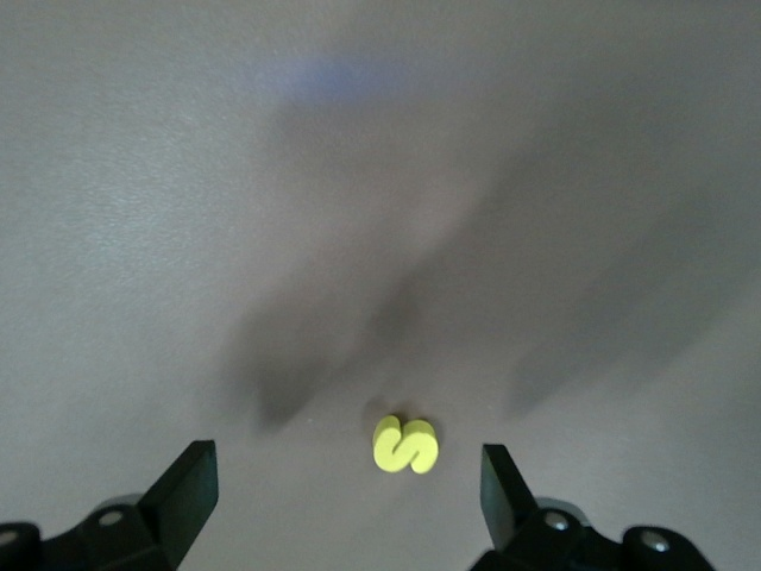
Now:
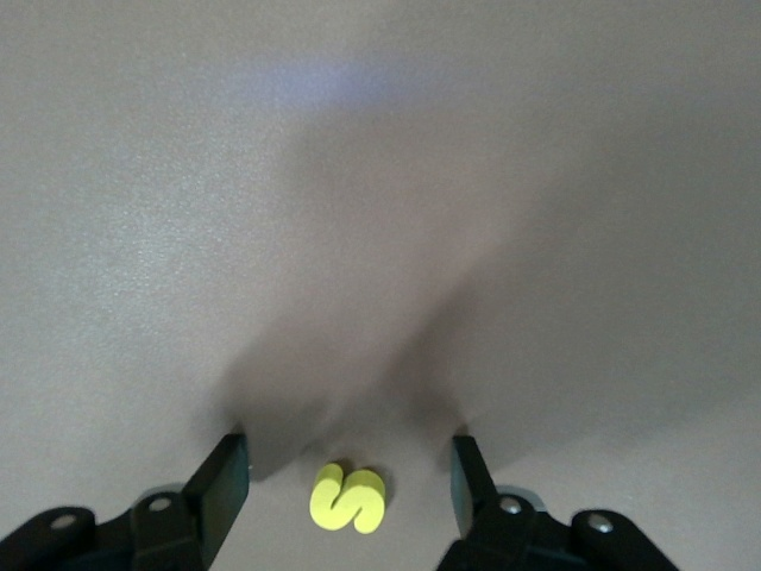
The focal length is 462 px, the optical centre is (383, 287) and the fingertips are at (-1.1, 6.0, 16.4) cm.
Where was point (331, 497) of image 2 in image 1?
[392, 444]
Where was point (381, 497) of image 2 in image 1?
[435, 441]
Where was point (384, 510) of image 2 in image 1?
[438, 452]
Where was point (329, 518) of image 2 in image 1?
[391, 462]
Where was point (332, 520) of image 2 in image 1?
[393, 463]
